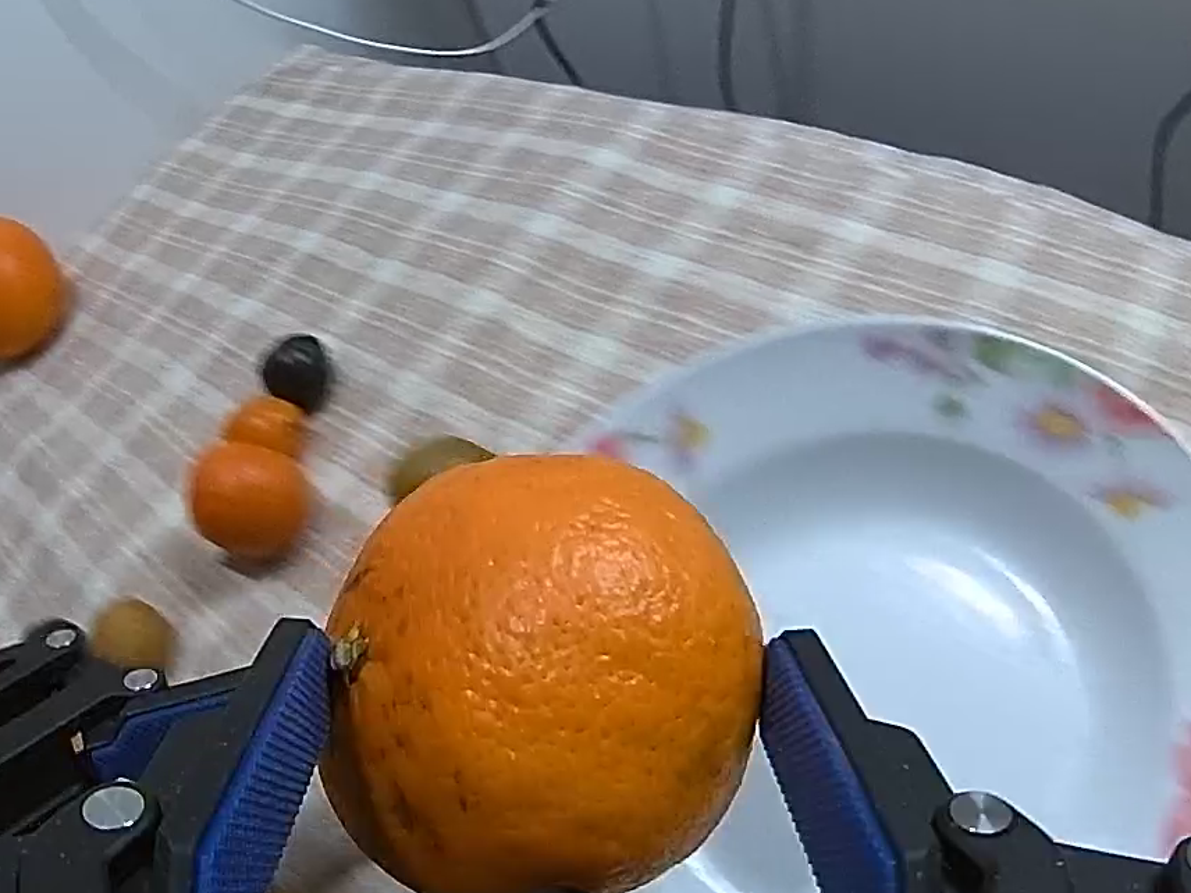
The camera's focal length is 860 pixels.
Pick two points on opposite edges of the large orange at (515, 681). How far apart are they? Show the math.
Physical span ≈ 5.9 cm
Edge pixels: (335, 660), (758, 711)
Apparent span = √((758 - 335)² + (711 - 660)²) = 426 px
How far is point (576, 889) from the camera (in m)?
0.101
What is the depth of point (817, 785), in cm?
9.3
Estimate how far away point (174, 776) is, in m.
0.083
